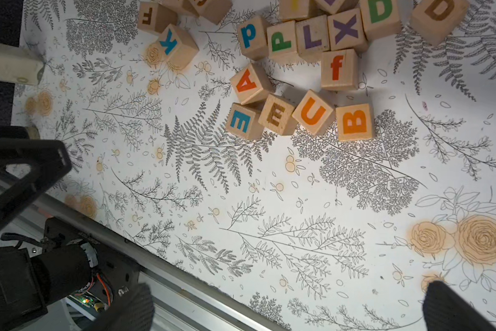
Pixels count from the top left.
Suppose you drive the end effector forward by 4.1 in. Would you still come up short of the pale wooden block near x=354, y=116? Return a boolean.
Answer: true
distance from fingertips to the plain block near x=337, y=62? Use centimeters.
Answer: 19.4
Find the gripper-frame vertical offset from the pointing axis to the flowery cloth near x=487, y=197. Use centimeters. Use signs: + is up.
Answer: -5.6
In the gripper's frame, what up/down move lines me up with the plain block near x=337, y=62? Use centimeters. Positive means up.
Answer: 3.4
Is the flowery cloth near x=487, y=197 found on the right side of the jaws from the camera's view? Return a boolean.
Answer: true
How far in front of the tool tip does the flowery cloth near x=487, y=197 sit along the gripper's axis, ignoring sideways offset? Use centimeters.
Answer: 12.5
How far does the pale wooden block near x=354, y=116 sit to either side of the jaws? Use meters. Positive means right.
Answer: 0.058
